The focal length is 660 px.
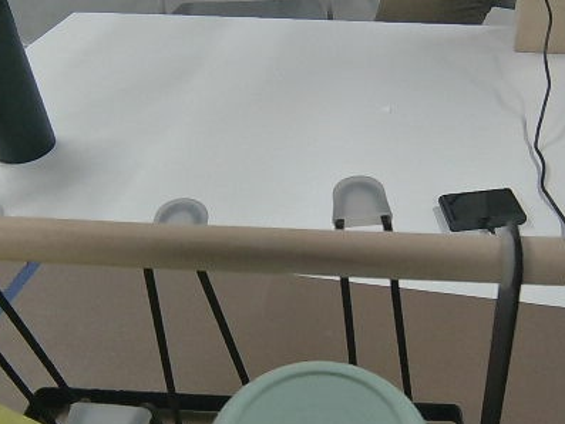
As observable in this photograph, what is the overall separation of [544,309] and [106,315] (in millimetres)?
273

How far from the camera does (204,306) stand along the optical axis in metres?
0.422

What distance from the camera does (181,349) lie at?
1.301 ft

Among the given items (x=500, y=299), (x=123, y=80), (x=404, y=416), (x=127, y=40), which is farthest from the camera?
(x=127, y=40)

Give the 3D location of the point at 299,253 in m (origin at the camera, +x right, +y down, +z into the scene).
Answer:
(0.005, 0.012, 0.186)

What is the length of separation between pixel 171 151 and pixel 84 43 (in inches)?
14.99

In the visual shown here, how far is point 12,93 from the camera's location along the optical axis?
72.9cm

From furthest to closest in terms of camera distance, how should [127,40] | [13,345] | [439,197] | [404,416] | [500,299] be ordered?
[127,40]
[439,197]
[13,345]
[500,299]
[404,416]

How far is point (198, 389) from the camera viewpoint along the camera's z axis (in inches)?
14.69

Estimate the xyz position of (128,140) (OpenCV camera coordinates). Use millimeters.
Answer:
(-182, -85, 799)

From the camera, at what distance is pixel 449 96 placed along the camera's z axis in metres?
0.828

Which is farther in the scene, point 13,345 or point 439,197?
point 439,197

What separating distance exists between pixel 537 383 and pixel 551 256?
0.207 meters

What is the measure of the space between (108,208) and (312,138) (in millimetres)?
242

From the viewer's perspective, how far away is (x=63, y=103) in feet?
2.924

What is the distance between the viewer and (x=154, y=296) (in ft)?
0.775

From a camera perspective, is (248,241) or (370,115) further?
(370,115)

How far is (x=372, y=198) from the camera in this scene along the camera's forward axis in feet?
0.760

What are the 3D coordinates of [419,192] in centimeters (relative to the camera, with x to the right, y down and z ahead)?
(14.0, -2.0, 67.1)

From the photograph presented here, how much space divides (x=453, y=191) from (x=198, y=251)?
516mm

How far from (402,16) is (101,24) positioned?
1.622 ft

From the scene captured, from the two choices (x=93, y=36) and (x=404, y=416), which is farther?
(x=93, y=36)

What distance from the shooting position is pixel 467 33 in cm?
97.2
